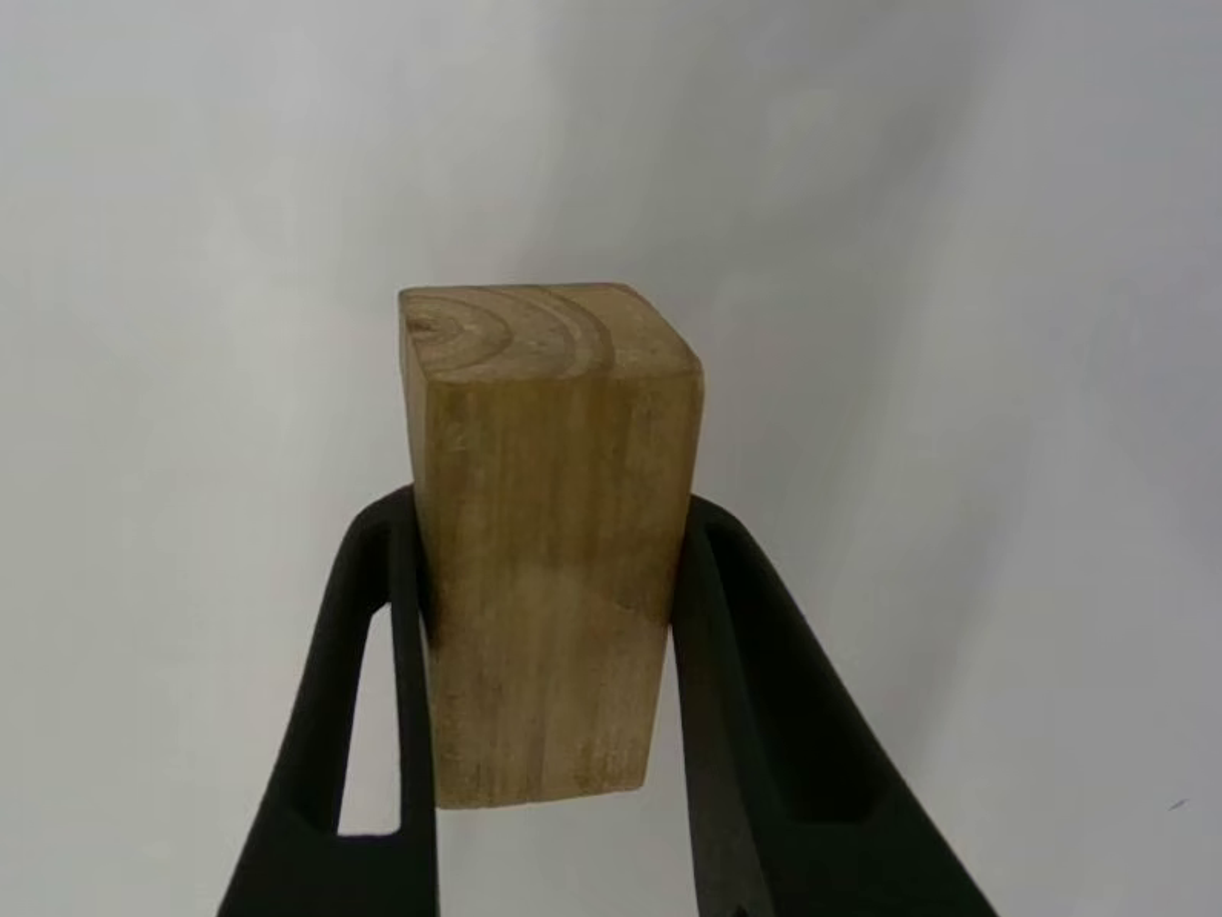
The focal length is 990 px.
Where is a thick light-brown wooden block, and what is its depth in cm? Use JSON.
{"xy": [550, 366], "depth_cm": 9.9}
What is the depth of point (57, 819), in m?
0.246
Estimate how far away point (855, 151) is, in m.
0.163
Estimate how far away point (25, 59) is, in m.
0.169
